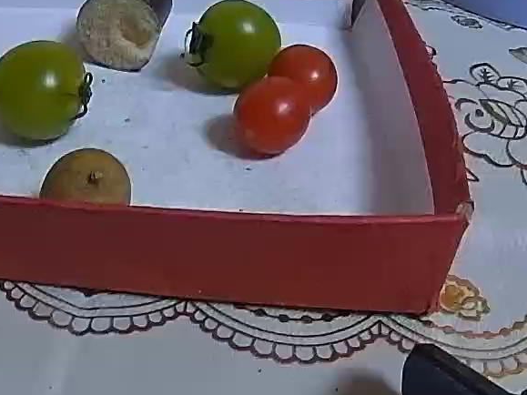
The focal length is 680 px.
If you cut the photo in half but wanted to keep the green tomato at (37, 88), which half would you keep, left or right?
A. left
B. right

A.

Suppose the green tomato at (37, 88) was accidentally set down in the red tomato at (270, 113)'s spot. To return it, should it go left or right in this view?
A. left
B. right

A.

